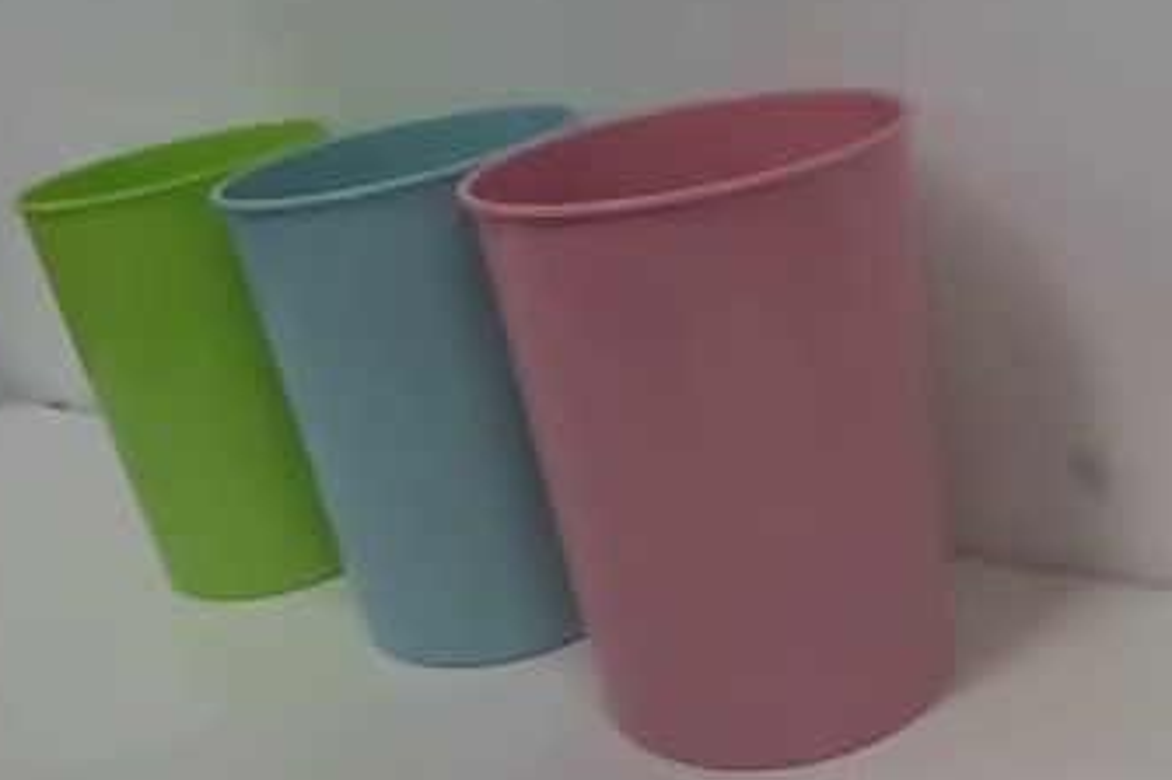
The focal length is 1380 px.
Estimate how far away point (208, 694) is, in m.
0.650
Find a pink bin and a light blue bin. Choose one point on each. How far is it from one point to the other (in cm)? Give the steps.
Pink bin: at (725, 383), depth ≈ 45.4 cm
Light blue bin: at (379, 320), depth ≈ 55.4 cm
Gap across the image ≈ 13.8 cm
Depth gap = 55.4 - 45.4 = 10.0 cm
Straight-line distance = √(gap across the image² + depth gap²) = √(13.8² + 10.0²) = 17.0 cm
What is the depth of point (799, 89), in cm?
57.9
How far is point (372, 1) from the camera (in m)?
0.705
